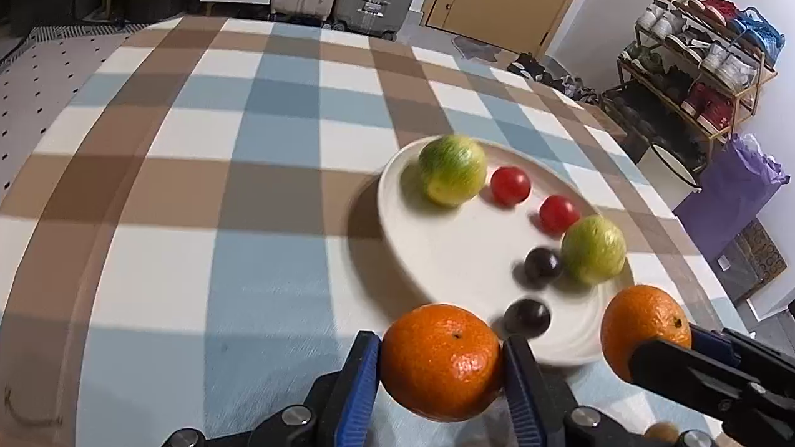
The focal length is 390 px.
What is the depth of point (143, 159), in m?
0.20
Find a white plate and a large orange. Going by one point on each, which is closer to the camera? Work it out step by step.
White plate: pixel (463, 257), depth ≈ 24.5 cm
Large orange: pixel (439, 358), depth ≈ 10.9 cm
Compare the depths: 10.9 < 24.5
Closer to the camera: large orange
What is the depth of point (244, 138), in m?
0.25
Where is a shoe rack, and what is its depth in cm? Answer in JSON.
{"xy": [744, 99], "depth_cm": 112.9}
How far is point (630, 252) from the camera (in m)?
0.34
